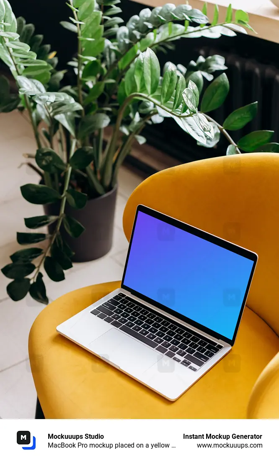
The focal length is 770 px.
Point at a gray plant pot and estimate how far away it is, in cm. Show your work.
Position in the image: (92, 225)
Opposite edges: (78, 261), (115, 185)
Apparent size = sqrt((115 - 78)^2 + (261 - 185)^2) = 85 px
Physical size ≈ 27.7 cm
Depth = focal length * physical size / apparent size = 770 * 27.7 / 85 = 250.9 cm
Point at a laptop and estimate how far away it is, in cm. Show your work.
Position in the image: (169, 305)
Opposite edges: (117, 368), (221, 239)
Apparent size = sqrt((221 - 117)^2 + (368 - 239)^2) = 166 px
Physical size ≈ 35.5 cm
Depth = focal length * physical size / apparent size = 770 * 35.5 / 166 = 164.7 cm
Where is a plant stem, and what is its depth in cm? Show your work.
Position in the image: (61, 211)
Opposite edges: (33, 279), (75, 139)
Apparent size = sqrt((75 - 33)^2 + (279 - 139)^2) = 146 px
Physical size ≈ 39.7 cm
Depth = focal length * physical size / apparent size = 770 * 39.7 / 146 = 209.4 cm
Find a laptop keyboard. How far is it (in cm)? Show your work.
Position in the image: (158, 331)
Opposite edges: (102, 304), (211, 357)
Apparent size = sqrt((211 - 102)^2 + (357 - 304)^2) = 121 px
Physical size ≈ 26.3 cm
Depth = focal length * physical size / apparent size = 770 * 26.3 / 121 = 167.4 cm
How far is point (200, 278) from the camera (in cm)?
165.0
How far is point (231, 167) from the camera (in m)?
1.679
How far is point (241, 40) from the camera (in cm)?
265.3
